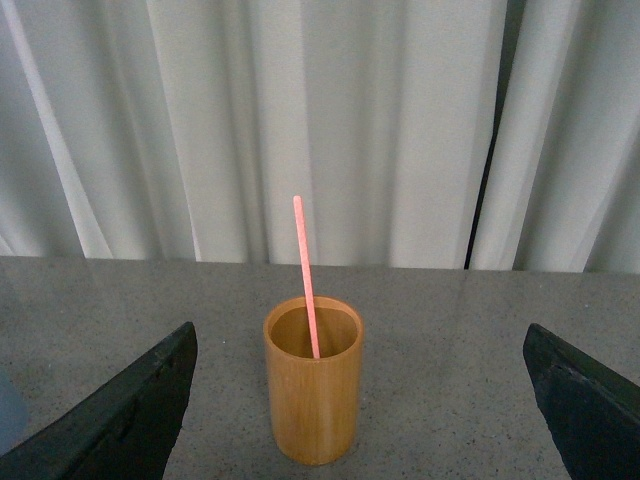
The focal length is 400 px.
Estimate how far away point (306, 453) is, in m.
0.345
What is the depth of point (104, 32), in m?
0.529
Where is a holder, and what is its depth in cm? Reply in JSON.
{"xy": [312, 391], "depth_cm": 30.4}
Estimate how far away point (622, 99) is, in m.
0.490
